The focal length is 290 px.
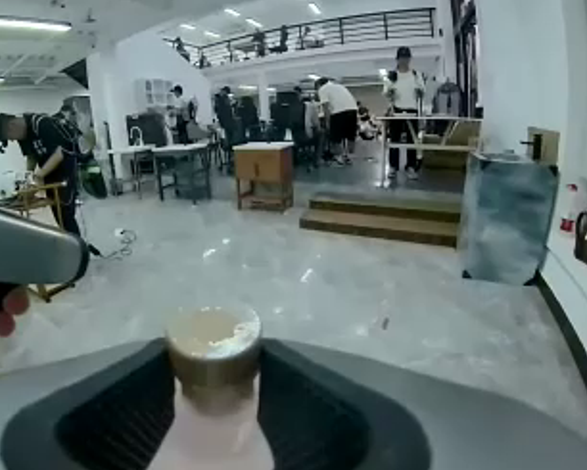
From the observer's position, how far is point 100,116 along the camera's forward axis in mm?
4062

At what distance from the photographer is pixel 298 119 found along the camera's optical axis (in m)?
3.700

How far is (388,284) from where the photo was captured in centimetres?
193.5

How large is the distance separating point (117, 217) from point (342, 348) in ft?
9.808

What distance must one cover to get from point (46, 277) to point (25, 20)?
3.948 meters

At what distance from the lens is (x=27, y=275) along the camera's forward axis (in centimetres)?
9.7

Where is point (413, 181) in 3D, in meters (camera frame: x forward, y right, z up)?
(3.396, 1.421, 0.598)

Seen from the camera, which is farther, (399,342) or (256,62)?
(256,62)

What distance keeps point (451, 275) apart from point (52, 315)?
8.676 ft

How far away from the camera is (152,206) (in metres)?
3.558

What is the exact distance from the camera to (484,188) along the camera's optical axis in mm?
1729

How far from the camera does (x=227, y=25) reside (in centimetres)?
447.5

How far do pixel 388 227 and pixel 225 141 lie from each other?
8.473 feet

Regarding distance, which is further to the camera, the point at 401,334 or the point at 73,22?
the point at 73,22

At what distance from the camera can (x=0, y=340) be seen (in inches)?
43.62

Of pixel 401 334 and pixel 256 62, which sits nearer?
pixel 401 334

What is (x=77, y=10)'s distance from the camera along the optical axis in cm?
232.1

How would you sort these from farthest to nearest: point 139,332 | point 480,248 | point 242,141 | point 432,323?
point 242,141
point 480,248
point 432,323
point 139,332

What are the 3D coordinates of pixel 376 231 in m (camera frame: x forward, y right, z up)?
(2.624, 0.738, 0.026)

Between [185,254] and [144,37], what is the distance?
440.0 cm

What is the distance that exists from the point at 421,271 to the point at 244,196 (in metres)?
2.181

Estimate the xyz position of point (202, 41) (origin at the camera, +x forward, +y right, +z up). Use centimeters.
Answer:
(461.6, -159.9, 370.5)

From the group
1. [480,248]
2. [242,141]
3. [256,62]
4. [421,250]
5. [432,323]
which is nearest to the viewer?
[432,323]
